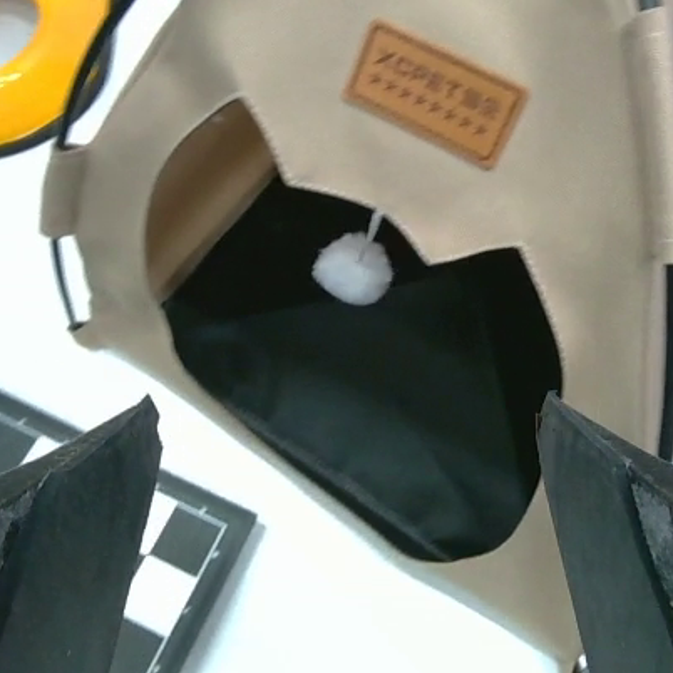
Question: Check whether the width of the brown label is under 7 centimetres. (Y/N)
Answer: Y.

Question: Which is more close to camera, the pet tent or the white pom-pom?
Answer: pet tent

Question: Could you estimate how far the brown label is from the camera (centimetres)? Digits only.
Answer: 24.1

